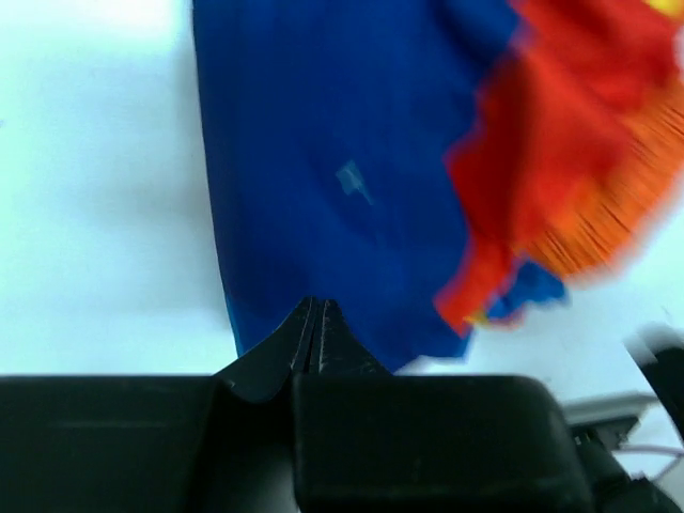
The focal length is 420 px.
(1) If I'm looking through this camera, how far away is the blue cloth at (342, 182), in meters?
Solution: About 0.237 meters from the camera.
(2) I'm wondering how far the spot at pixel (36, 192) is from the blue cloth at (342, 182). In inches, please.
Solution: Just about 6.2 inches.
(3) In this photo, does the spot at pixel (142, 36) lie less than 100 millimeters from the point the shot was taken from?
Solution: no
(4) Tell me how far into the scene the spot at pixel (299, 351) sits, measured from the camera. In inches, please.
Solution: 3.7 inches, roughly.
